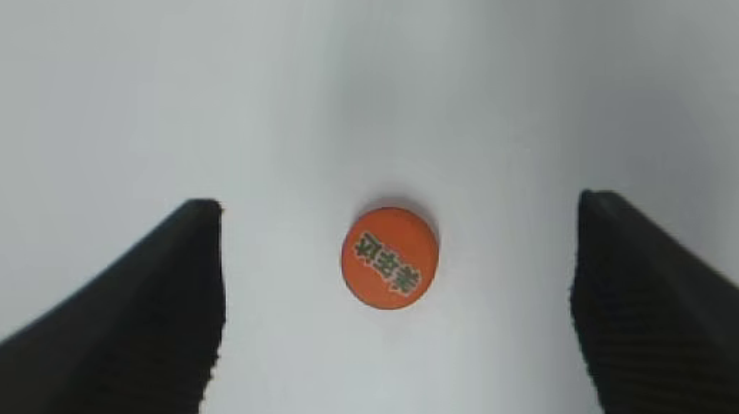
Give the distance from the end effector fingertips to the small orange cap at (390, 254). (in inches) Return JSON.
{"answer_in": 3.1}
